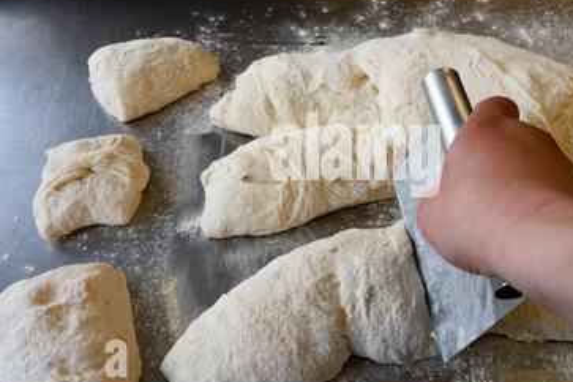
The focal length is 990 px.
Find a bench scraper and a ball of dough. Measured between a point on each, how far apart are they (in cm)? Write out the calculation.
Bench scraper: pixel (439, 277), depth: about 57.3 cm
Ball of dough: pixel (147, 74), depth: about 71.2 cm
Offset across the image: about 23.8 cm
Depth offset = 71.2 - 57.3 = 13.9 cm
Straight-line distance = sqrt(offset across the image^2 + depth offset^2) = sqrt(23.8^2 + 13.9^2) = 27.6 cm
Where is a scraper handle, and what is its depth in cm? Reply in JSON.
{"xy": [453, 122], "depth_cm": 51.3}
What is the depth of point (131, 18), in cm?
80.2
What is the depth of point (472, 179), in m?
0.475
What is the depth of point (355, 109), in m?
0.675
